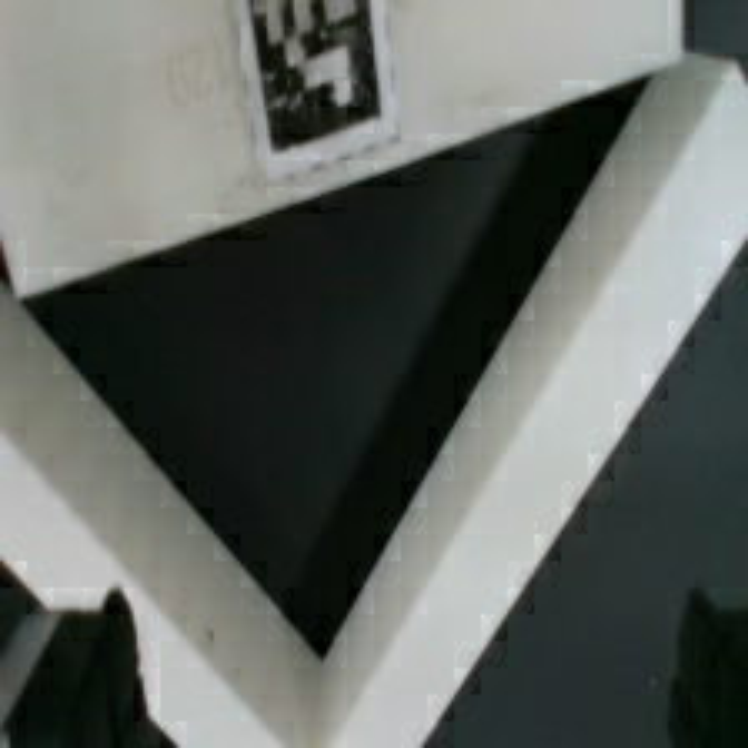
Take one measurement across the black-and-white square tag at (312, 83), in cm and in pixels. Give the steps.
Physical size ≈ 2.4 cm
Edge pixels: (250, 89), (390, 77)
Size in pixels = √((390 - 250)² + (89 - 77)²) = 141 px
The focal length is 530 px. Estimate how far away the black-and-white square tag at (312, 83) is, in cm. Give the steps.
Depth = focal length · physical size / size in pixels = 530 · 2.4 / 141 = 9.0 cm
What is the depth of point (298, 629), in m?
0.181
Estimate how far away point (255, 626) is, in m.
0.167
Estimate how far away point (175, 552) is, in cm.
15.6
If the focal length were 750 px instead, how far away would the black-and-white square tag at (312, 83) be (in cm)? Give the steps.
Depth = focal length · physical size / size in pixels = 750 · 2.4 / 141 = 12.8 cm
